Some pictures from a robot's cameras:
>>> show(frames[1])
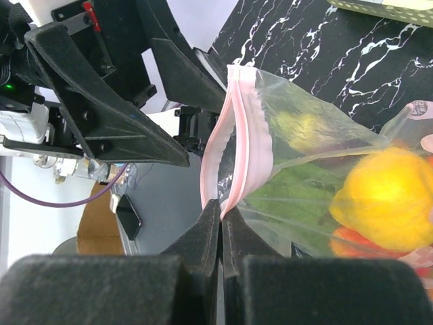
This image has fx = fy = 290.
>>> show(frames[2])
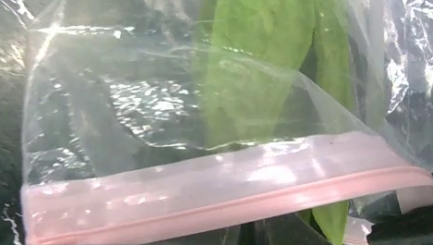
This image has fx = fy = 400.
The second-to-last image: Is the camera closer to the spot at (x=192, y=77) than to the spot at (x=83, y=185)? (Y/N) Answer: Y.
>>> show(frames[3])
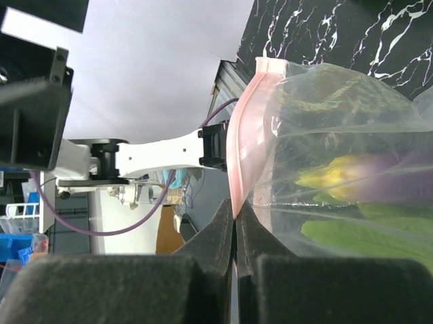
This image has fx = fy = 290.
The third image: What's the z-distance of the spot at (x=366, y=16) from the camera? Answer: 38.0 centimeters.
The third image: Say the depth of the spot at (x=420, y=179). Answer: 27.6 centimeters.
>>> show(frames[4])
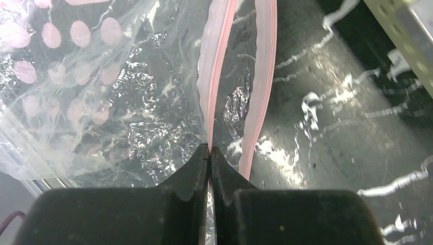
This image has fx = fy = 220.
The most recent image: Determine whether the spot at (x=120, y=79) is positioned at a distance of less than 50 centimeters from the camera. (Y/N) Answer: Y.
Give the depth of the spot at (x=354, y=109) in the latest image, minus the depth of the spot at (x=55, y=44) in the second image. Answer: -3.9 centimeters.
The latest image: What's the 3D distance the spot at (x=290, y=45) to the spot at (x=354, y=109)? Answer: 7.2 centimeters.
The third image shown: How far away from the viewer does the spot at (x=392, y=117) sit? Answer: 29.9 centimeters.
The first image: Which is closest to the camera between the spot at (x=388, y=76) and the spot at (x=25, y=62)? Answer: The spot at (x=25, y=62).
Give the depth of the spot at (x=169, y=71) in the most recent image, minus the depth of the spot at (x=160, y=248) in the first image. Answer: -54.3 centimeters.
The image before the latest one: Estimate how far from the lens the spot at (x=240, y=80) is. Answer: 68.5 centimeters.
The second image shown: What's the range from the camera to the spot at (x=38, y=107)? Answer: 20.8 centimeters.
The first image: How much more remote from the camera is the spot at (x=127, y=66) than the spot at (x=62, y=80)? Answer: 4.7 centimeters.
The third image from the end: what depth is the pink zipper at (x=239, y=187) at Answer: 9.3 centimeters.
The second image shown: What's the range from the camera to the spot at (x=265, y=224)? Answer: 9.0 centimeters.
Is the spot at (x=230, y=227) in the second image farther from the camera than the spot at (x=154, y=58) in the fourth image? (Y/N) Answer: N.
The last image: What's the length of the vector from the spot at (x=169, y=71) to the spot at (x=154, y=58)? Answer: 1.9 centimeters.
